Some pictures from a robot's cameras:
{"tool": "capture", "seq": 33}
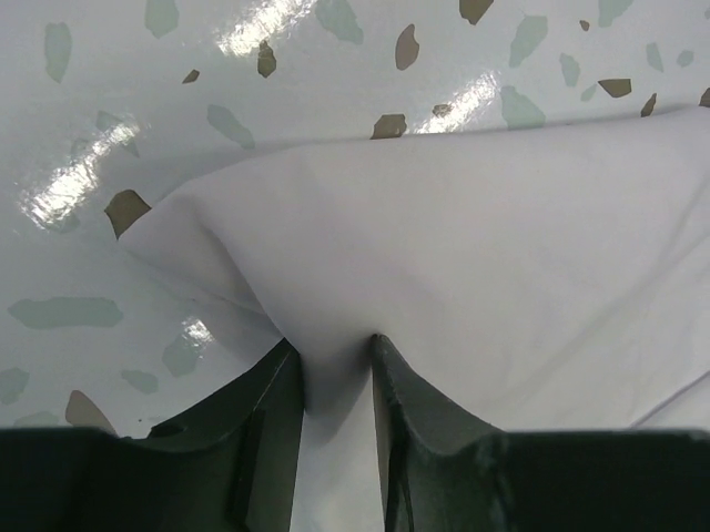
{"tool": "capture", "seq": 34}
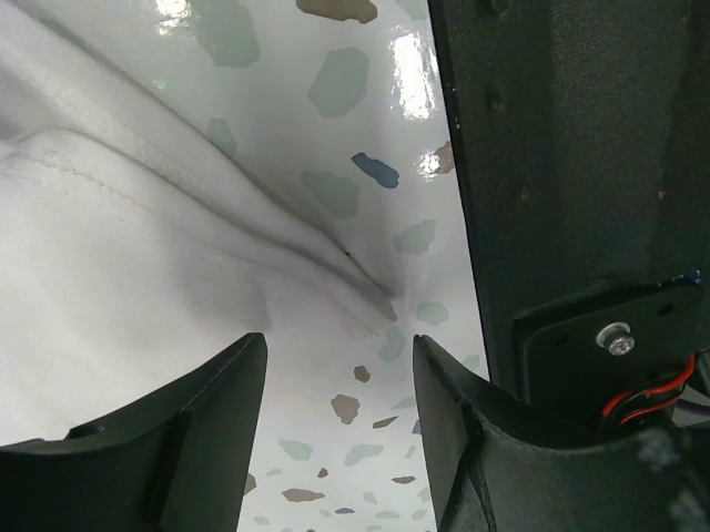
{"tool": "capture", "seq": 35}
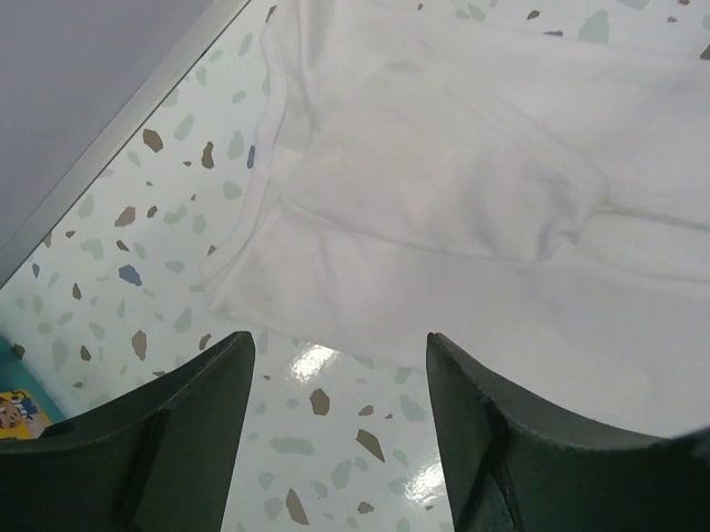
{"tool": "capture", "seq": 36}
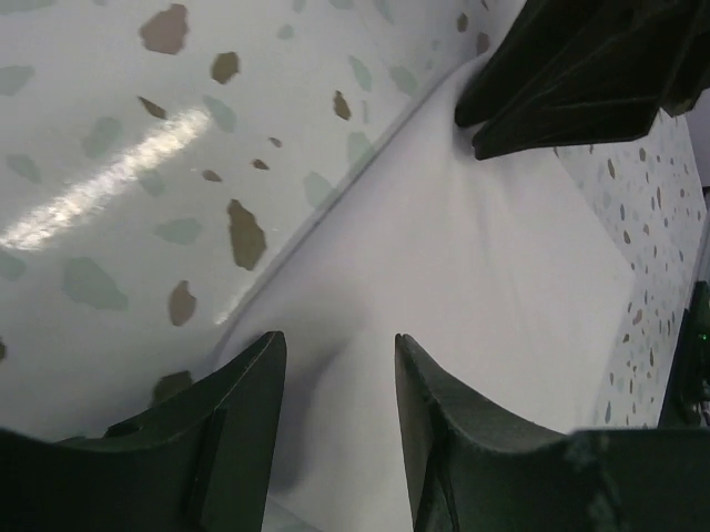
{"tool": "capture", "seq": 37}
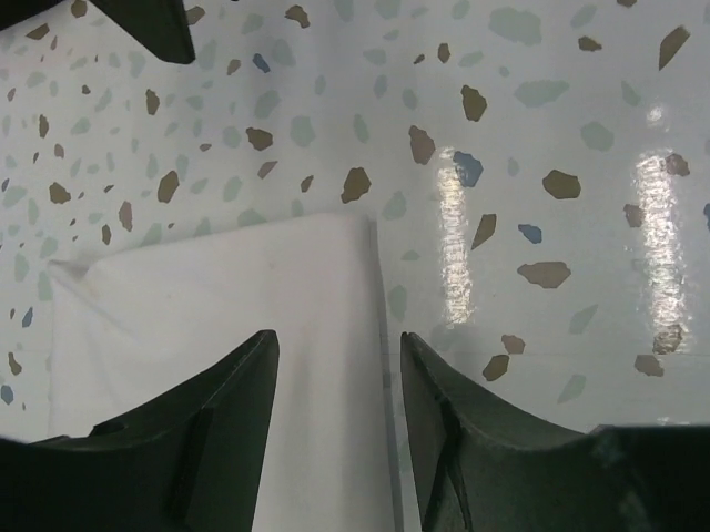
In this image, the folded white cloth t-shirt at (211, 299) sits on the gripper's left.
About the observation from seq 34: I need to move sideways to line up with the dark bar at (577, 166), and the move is 0.074 m to the right.
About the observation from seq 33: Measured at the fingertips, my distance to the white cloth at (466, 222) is 0.074 m.
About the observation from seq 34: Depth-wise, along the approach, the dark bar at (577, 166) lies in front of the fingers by 0.030 m.
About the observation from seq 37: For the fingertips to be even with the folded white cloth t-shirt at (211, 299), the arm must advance 0.074 m.
